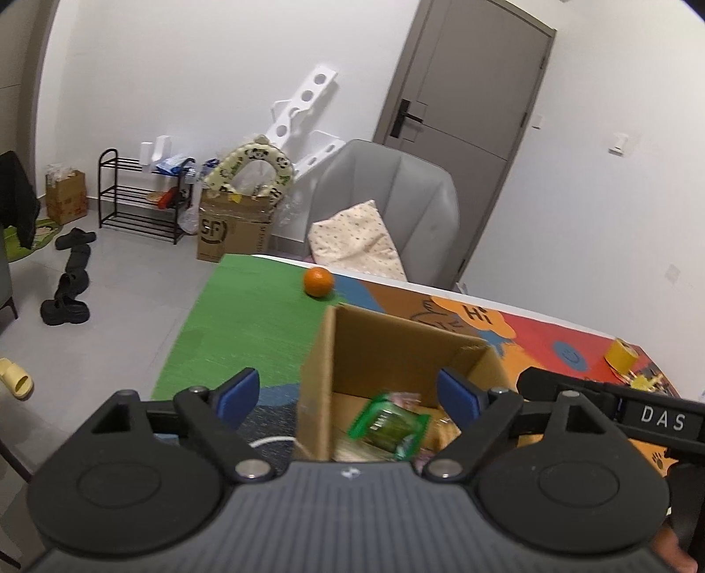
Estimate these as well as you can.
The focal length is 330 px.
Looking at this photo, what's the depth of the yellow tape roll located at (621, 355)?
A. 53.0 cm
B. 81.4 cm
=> A
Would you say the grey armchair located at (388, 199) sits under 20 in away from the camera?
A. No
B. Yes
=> A
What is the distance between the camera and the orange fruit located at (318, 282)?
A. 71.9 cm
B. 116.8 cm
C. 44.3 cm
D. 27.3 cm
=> C
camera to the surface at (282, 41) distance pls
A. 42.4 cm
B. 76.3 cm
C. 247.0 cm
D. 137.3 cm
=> D
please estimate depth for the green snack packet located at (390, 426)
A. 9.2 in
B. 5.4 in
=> A
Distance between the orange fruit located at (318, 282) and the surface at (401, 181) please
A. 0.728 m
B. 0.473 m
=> A
